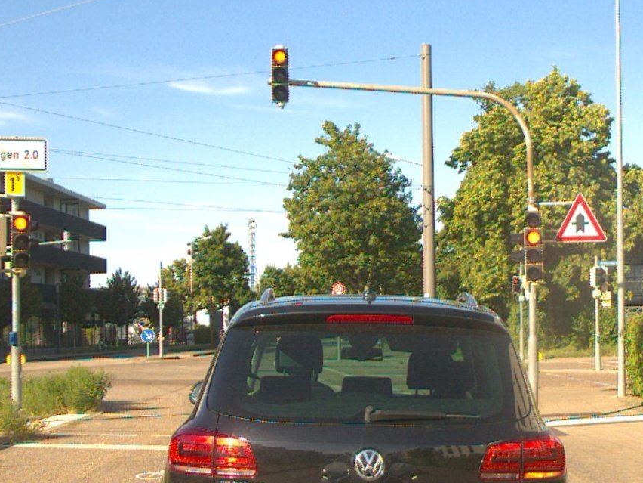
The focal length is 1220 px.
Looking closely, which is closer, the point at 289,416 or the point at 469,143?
the point at 289,416

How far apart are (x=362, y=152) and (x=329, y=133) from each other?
8.20 ft

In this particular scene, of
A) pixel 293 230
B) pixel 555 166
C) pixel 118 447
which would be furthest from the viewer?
pixel 293 230

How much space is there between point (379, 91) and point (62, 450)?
7692 millimetres

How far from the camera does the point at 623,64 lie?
2366 centimetres

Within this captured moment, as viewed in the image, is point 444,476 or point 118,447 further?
point 118,447

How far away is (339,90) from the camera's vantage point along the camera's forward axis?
782 inches

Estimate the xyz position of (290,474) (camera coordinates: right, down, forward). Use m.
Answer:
(-0.12, 0.85, 4.63)

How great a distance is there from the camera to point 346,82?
19.9m

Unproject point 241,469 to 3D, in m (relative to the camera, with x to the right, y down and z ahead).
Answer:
(-0.31, 0.84, 4.69)

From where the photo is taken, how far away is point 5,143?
19691mm

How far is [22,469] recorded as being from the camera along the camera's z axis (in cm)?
1309

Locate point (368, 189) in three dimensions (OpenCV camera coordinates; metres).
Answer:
(2.59, -2.70, 66.43)

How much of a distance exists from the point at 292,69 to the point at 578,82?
34852 mm

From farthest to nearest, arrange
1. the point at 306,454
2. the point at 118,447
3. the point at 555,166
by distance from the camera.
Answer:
the point at 555,166 > the point at 118,447 > the point at 306,454

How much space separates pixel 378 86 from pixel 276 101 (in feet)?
5.45

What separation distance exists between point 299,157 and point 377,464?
6499 centimetres

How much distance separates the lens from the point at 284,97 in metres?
19.6

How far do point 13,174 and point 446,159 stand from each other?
35.1 m

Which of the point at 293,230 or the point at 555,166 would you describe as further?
the point at 293,230

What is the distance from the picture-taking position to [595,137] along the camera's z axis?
50.3 m

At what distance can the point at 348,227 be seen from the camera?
66428 mm

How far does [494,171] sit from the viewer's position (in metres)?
49.6
